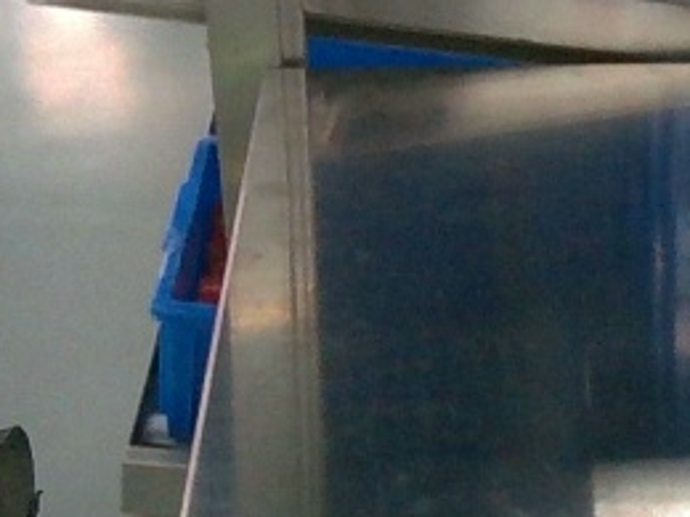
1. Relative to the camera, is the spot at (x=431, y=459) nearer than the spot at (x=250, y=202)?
Yes
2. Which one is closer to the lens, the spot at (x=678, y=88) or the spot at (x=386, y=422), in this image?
The spot at (x=386, y=422)
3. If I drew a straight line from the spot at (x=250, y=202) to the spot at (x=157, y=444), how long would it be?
Around 569 millimetres
